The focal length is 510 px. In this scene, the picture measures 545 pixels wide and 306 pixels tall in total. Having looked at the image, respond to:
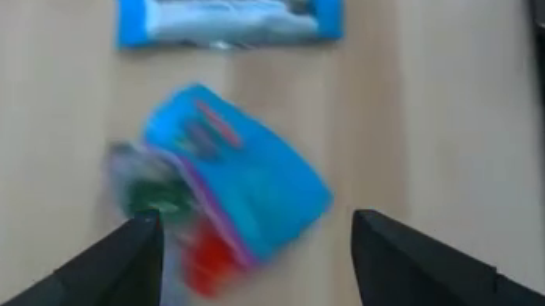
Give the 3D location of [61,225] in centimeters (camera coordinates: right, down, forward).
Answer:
(-7.9, 2.7, 18.2)

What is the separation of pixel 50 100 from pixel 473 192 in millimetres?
177

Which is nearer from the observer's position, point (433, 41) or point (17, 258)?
point (17, 258)

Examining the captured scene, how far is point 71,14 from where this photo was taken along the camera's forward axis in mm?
199

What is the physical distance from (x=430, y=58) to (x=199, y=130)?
0.365ft

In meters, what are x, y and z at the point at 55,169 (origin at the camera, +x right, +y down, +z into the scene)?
(-0.083, 0.006, 0.185)

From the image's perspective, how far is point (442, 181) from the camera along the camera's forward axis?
22.0 centimetres

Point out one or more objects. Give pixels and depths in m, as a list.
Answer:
- candy (233, 181): 0.187 m

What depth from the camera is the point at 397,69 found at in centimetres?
22.7

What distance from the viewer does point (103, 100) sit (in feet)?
0.639

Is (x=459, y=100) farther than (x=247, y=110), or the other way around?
(x=459, y=100)

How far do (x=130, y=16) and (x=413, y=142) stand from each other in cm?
12.8

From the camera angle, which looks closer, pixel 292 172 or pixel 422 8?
pixel 292 172

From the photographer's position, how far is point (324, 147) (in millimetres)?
212

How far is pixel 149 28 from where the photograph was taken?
19.5 centimetres

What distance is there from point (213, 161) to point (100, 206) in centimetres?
4.7

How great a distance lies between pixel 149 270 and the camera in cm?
8.7

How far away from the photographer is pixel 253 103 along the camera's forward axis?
0.209 m
